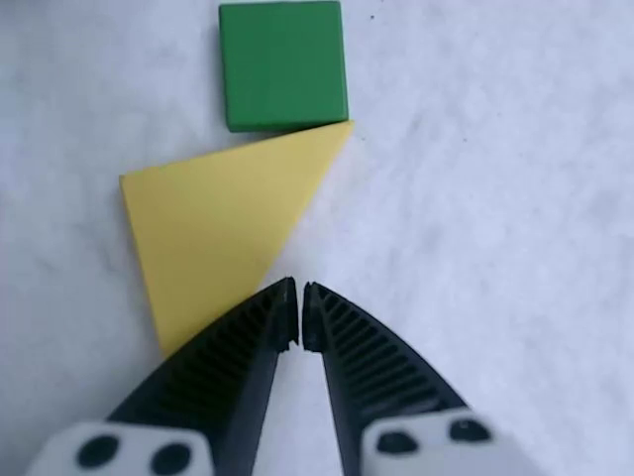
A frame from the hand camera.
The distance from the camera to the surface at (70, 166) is 13.6 centimetres.
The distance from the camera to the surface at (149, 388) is 9.1 centimetres.
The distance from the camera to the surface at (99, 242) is 13.5 centimetres.
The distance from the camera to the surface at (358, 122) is 14.3 centimetres.
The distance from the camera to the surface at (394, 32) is 14.6 centimetres.
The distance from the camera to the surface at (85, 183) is 13.6 centimetres.
